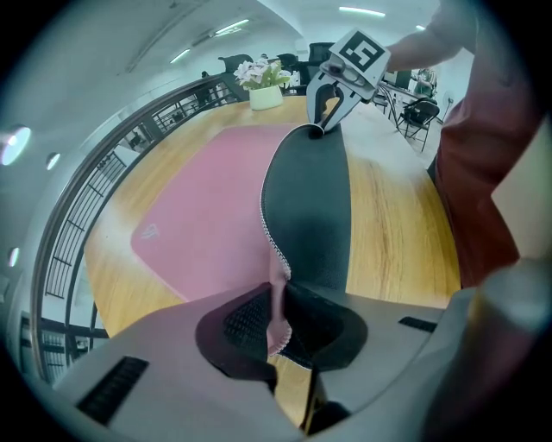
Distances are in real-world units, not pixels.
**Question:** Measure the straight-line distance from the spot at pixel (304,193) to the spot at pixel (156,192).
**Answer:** 32.5 centimetres

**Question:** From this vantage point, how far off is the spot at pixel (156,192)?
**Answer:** 23.8 centimetres

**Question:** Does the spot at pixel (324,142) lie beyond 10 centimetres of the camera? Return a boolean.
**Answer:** true

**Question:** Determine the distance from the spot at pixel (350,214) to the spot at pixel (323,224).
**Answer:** 4.0 centimetres

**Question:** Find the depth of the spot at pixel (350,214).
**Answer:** 14.4 centimetres

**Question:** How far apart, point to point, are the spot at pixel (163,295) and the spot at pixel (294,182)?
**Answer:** 22.4 centimetres

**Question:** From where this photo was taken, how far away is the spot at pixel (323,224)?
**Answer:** 13.9 centimetres

